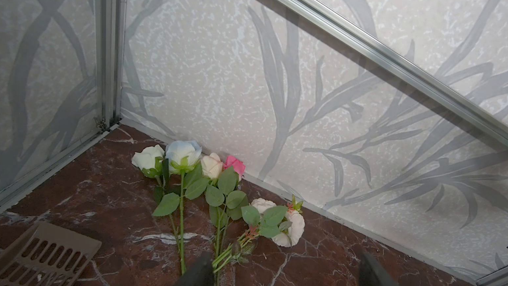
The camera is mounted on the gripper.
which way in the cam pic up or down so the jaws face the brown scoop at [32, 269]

Go down.

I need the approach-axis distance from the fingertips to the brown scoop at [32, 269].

Around 13.0 cm to go.

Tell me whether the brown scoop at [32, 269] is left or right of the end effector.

left

